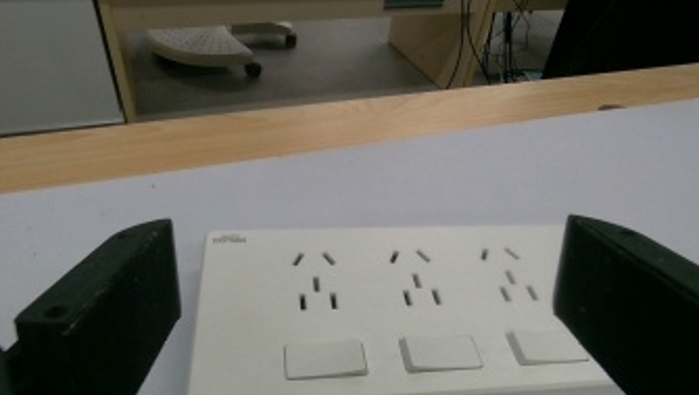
(1) Point to a power strip. Not visible? Then just say "N/A".
Solution: (397, 316)
(2) Tell me the distance between the spot at (670, 358) and the spot at (695, 360).
Solution: 0.2 inches
(3) Can you tell how far the spot at (368, 297) is from the camera?
Solution: 7.5 inches
